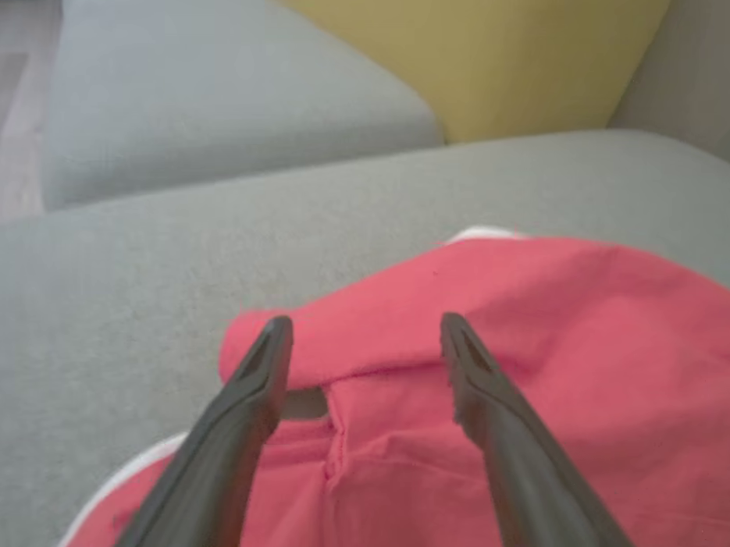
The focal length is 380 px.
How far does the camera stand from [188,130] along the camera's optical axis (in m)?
0.460

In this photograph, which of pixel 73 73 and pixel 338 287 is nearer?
pixel 338 287

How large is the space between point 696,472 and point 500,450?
0.382 feet

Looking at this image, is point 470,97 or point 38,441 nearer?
point 38,441

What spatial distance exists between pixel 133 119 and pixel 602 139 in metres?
0.592

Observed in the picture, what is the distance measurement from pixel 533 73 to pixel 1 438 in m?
0.668

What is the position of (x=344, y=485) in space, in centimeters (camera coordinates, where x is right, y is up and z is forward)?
(-0.6, -6.7, 11.6)

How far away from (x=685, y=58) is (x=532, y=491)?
0.814m

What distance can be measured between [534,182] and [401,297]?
0.254 metres

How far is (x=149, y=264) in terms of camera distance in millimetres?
241

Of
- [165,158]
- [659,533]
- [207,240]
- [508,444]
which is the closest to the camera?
[508,444]

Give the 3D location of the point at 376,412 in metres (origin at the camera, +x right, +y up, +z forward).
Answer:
(0.004, -0.050, 0.135)

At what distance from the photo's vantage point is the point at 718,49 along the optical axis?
555 millimetres

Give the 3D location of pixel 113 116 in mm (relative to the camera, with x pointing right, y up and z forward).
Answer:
(-298, 187, 453)

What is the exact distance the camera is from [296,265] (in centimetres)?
24.8

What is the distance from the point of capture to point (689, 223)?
34.1cm

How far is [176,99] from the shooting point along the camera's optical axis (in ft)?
1.599

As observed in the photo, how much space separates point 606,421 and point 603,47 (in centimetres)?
63.6

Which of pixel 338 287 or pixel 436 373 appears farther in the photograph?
pixel 338 287

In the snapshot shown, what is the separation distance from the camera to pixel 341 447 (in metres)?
0.123

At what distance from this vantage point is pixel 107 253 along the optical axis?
24.8 centimetres

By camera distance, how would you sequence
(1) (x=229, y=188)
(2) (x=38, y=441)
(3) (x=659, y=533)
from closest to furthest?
1. (3) (x=659, y=533)
2. (2) (x=38, y=441)
3. (1) (x=229, y=188)

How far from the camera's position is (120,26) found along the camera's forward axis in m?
0.707
